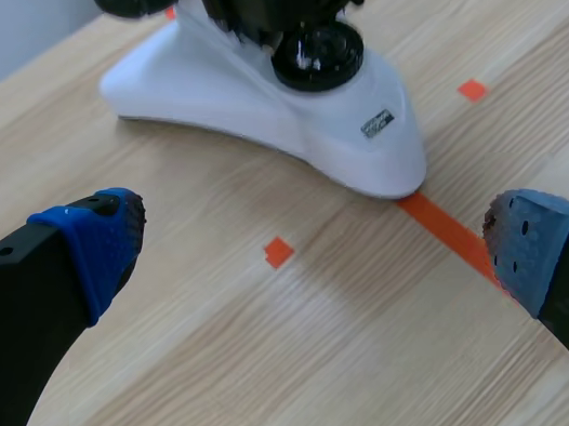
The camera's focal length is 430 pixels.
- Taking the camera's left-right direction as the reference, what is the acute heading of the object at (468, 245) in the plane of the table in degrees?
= 50
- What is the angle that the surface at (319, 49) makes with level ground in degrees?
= 14
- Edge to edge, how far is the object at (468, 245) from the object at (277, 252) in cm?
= 8.6
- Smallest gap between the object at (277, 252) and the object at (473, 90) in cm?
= 19.6
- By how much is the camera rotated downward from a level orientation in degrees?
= 60
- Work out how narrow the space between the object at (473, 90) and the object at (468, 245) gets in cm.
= 10.2
